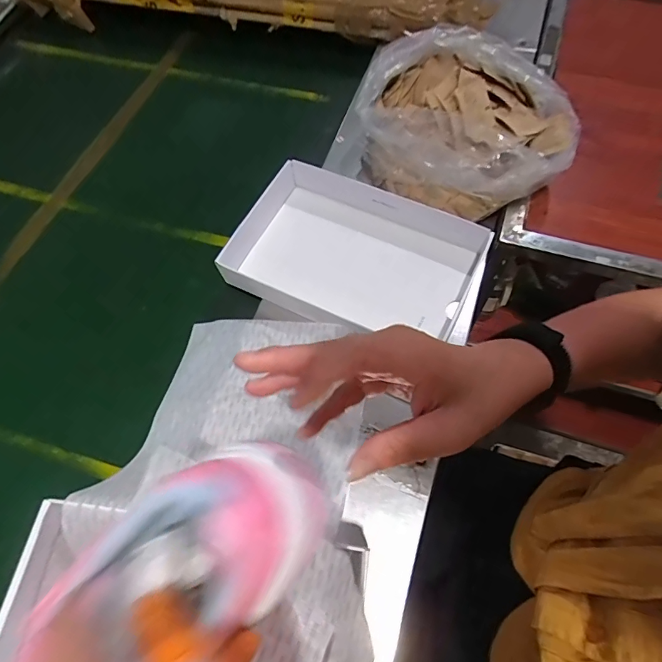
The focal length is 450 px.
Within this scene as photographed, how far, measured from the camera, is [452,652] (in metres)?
0.531

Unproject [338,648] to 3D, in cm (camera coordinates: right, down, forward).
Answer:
(0.5, 22.5, 31.6)

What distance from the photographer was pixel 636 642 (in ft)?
0.815

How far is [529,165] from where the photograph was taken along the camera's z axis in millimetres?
538

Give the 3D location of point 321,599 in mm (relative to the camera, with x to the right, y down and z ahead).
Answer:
(-7, 205, 341)

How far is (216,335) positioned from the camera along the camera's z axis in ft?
1.898

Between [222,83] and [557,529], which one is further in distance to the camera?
[222,83]

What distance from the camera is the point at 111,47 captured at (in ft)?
3.249

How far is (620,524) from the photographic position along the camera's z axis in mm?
294

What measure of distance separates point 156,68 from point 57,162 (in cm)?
37.8

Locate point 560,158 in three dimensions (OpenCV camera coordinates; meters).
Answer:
(0.275, -0.206, 0.536)

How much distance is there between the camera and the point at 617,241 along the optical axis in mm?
571

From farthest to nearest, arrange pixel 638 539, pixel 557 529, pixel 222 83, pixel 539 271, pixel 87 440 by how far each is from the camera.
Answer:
1. pixel 539 271
2. pixel 222 83
3. pixel 87 440
4. pixel 557 529
5. pixel 638 539

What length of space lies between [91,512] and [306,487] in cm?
25.8

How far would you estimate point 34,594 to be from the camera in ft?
1.229

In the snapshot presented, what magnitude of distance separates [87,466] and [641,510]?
0.552 m

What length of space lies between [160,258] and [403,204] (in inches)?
14.25

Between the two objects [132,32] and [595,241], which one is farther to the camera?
[132,32]

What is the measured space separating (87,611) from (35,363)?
0.525 m

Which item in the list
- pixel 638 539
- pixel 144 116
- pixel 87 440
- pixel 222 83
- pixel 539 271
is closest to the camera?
pixel 638 539

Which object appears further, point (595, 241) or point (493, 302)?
point (493, 302)

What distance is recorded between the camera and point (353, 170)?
714 millimetres
